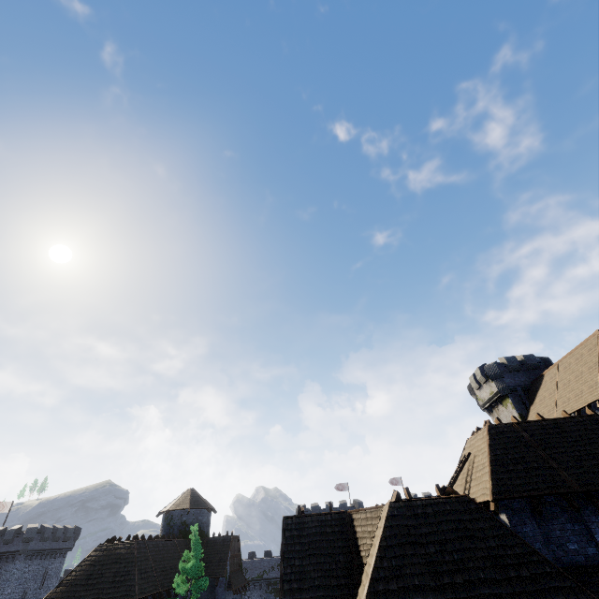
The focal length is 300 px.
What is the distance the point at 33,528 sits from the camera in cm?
4600

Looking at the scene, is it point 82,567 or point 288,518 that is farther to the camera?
point 82,567

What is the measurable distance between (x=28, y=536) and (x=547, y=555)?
217 feet

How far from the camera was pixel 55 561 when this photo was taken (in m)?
49.7

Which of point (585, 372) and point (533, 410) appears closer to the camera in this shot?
point (585, 372)

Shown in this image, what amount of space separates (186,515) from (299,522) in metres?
27.4

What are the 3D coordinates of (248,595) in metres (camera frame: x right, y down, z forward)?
(-8.46, 49.14, 49.69)

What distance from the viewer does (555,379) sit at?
30016mm

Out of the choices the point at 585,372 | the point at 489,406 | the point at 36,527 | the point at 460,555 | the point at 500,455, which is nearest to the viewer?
the point at 460,555

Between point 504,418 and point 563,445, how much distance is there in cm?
2648

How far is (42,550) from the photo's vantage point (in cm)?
4731

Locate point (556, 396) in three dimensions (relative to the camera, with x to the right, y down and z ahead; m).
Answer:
(24.60, 9.27, 28.67)

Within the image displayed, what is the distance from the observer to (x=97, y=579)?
2150 cm

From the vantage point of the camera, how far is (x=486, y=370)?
36.8m

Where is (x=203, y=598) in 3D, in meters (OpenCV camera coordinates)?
(-9.28, 28.94, 28.98)

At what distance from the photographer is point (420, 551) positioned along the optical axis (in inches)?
388

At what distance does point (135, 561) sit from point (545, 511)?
87.9ft

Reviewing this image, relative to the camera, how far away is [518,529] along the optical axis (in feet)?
38.1

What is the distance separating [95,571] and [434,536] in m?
25.8

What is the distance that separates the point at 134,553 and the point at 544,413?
38.5 m

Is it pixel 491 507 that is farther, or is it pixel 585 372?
pixel 585 372

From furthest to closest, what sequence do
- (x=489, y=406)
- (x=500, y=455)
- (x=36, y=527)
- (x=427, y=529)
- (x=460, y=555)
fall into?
(x=36, y=527)
(x=489, y=406)
(x=500, y=455)
(x=427, y=529)
(x=460, y=555)

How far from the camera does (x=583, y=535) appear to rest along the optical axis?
1146 cm
